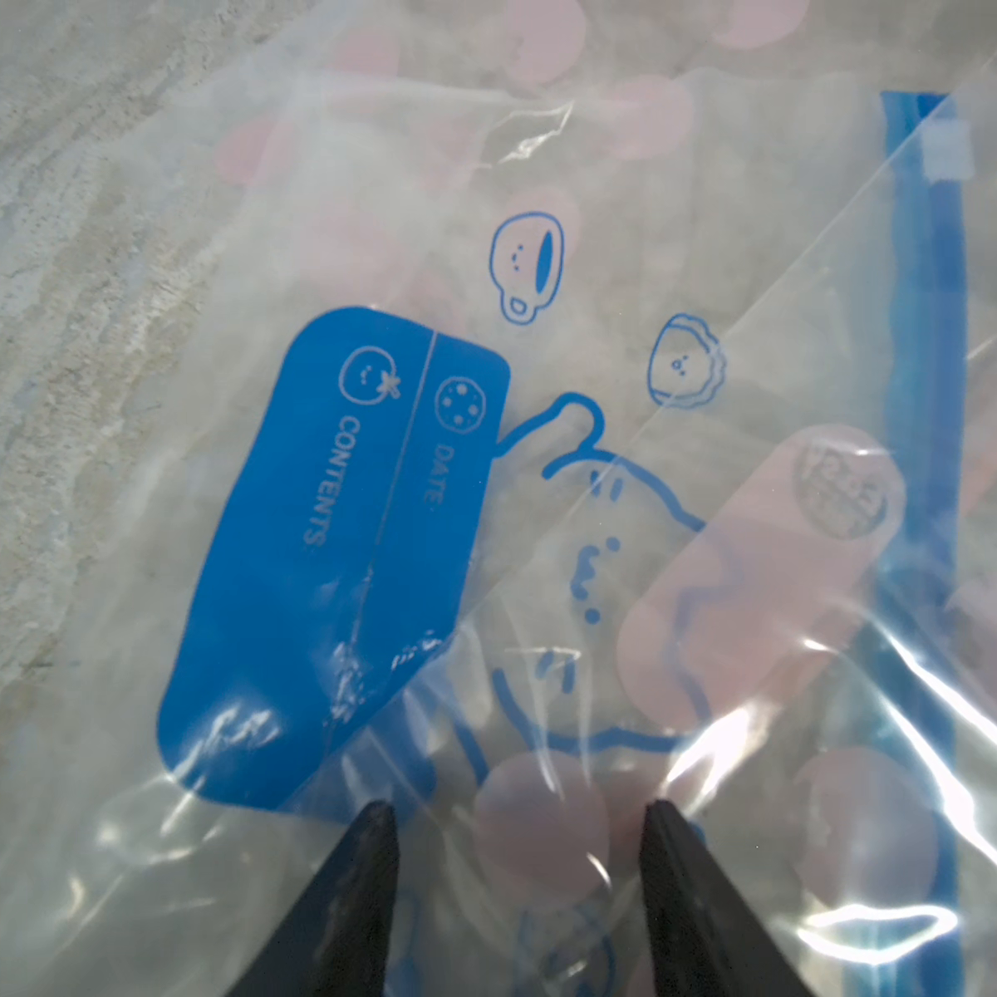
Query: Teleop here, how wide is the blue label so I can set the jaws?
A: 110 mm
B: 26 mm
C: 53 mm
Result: C
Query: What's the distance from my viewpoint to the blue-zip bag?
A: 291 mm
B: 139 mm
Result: B
